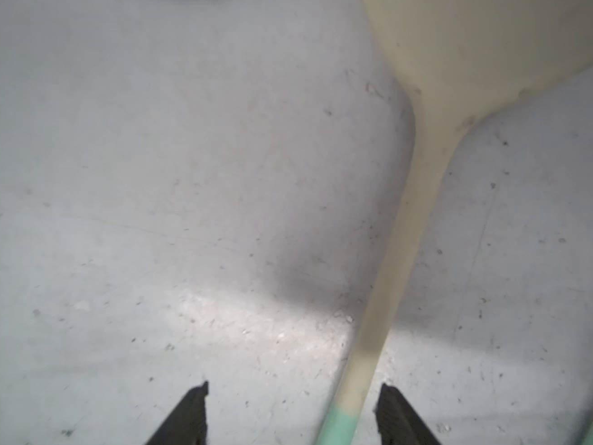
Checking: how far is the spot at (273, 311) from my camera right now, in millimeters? 134
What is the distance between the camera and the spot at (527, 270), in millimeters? 117
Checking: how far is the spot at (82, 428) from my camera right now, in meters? 0.159
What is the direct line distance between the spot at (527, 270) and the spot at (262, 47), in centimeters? 13.0
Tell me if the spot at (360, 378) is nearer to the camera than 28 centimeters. yep
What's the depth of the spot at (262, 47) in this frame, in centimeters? 11.9
